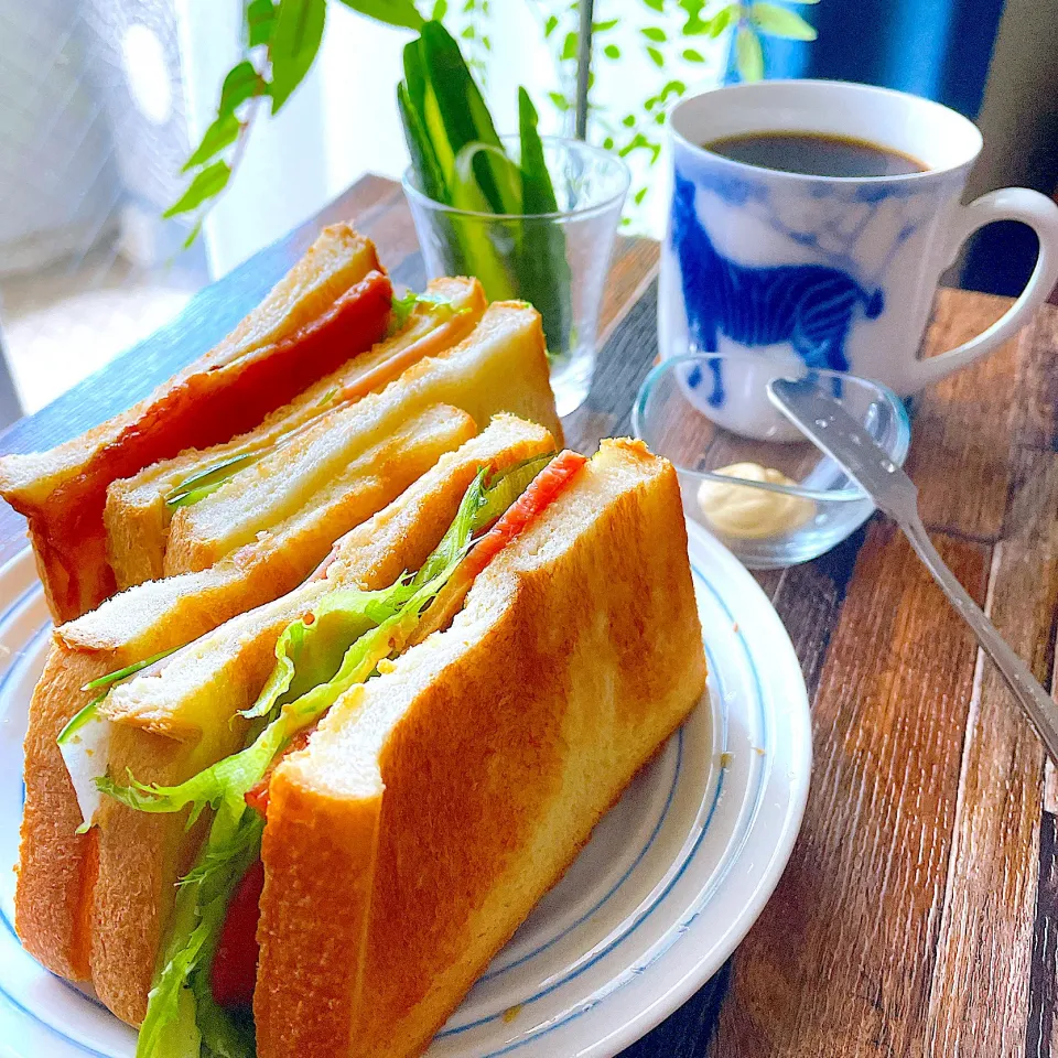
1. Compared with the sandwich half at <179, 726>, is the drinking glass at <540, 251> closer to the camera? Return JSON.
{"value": false}
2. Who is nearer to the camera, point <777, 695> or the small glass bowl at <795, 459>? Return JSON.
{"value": "point <777, 695>"}
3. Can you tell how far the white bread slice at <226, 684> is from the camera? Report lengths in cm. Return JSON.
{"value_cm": 25.8}
